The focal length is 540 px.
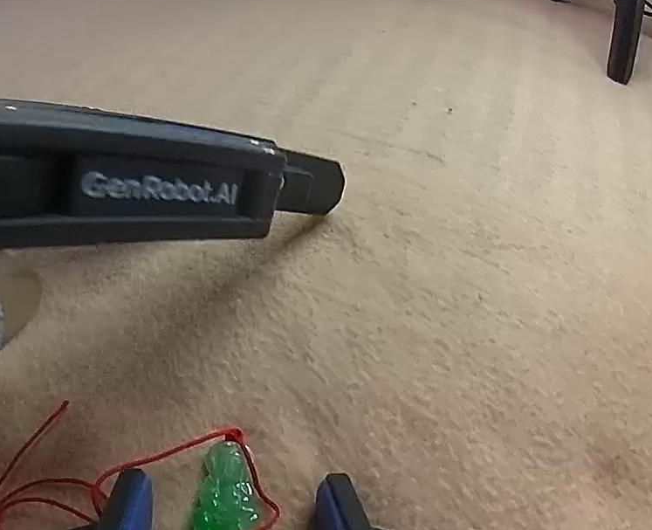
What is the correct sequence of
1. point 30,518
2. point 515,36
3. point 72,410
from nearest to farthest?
1. point 30,518
2. point 72,410
3. point 515,36

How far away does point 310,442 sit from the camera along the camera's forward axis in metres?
0.129

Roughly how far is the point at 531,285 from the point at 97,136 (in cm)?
13.5

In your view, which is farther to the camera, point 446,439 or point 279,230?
point 279,230

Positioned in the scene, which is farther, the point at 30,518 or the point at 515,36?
the point at 515,36

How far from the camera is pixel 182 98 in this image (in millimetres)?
242

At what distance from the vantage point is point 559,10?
34.3cm

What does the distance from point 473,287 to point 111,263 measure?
0.386 ft

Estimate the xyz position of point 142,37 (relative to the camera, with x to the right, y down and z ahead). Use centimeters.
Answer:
(-10.6, -14.5, 29.9)

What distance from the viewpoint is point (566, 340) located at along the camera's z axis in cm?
14.8

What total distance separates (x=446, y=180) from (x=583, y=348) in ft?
0.262

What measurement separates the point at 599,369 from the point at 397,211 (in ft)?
0.276

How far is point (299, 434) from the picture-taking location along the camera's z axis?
0.130 metres

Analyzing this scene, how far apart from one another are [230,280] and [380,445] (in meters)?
0.069

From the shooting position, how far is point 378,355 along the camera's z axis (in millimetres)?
145

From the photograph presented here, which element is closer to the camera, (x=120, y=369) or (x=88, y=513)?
(x=88, y=513)

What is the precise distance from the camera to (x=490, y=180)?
0.646ft

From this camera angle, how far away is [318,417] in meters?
0.133

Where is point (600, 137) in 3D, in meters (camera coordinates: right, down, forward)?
(0.129, -0.062, 0.222)

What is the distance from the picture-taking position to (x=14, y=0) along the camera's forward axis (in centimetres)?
40.8

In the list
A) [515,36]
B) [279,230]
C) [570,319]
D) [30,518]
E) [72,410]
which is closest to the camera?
[30,518]

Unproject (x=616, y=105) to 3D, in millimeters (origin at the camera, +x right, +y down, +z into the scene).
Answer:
(157, -88, 247)

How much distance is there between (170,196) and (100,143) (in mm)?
17
